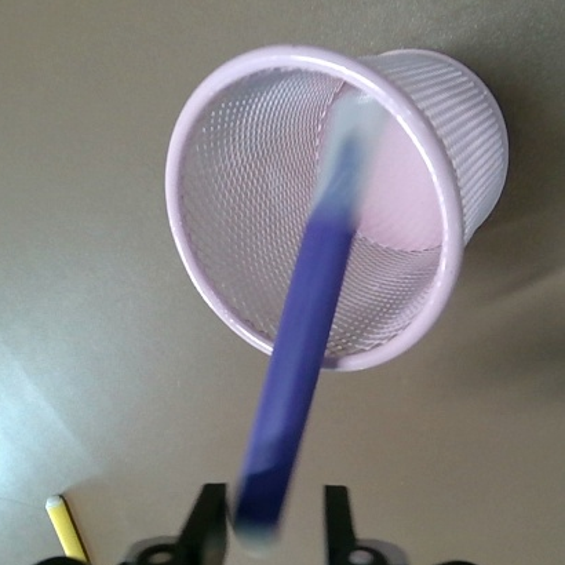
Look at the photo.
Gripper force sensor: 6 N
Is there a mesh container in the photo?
Yes, a mesh container is visible.
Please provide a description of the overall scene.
A pale pink mesh cup lies on its side on a plain grey-brown surface, with a blue-purple pen-like object extending in front of its opening. Black gripper fingers appear at the bottom edge, and part of a slender yellow object is visible in the lower left corner.
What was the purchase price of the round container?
The photo cannot show that.
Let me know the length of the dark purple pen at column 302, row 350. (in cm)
About 12.7 cm
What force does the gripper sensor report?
6 N
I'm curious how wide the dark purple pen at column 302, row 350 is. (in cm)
About 1.4 cm
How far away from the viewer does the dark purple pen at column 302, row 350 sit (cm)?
About 14.1 cm
